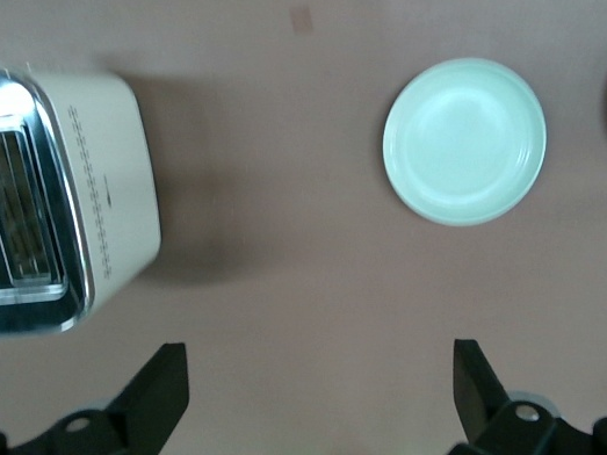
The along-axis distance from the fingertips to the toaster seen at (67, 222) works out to 239 mm.
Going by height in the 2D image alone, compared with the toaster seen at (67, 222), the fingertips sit lower.
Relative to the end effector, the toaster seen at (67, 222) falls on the left.
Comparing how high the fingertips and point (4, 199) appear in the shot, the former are lower.
